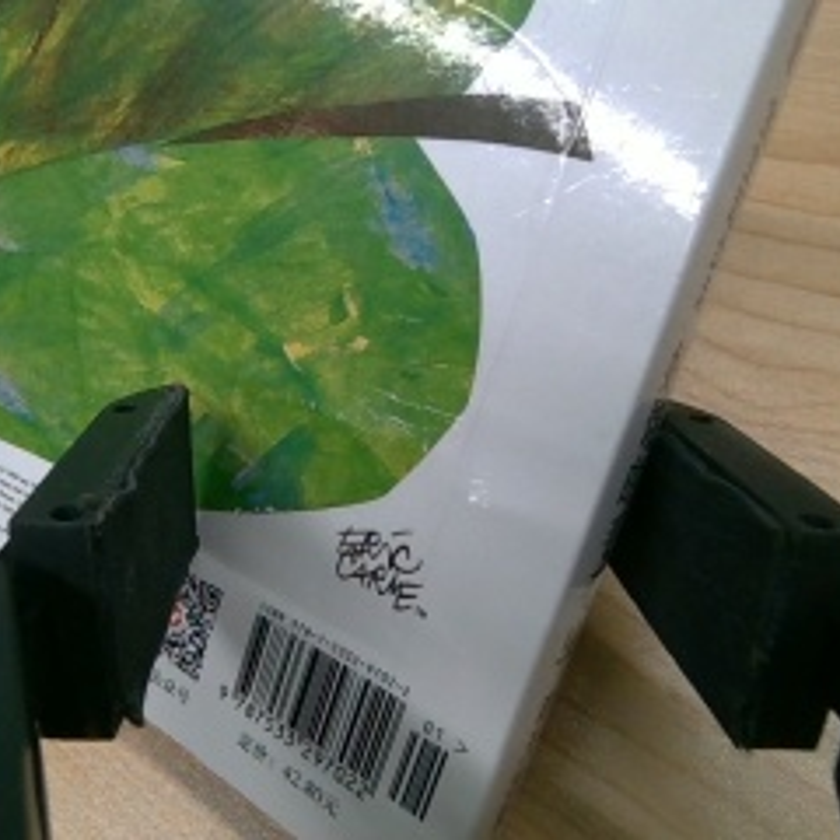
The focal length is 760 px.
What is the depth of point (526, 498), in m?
0.075
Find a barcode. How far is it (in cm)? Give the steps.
Position in the image: (337, 708)
Edge pixels: (246, 653), (391, 750)
Size in pixels = √((391 - 246)² + (750 - 653)²) = 174 px
True size ≈ 2.0 cm
Depth = focal length · true size / size in pixels = 760 · 2.0 / 174 = 8.7 cm
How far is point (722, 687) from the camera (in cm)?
6.9
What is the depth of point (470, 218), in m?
0.077
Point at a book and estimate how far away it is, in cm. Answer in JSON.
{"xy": [351, 211], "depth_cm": 8.3}
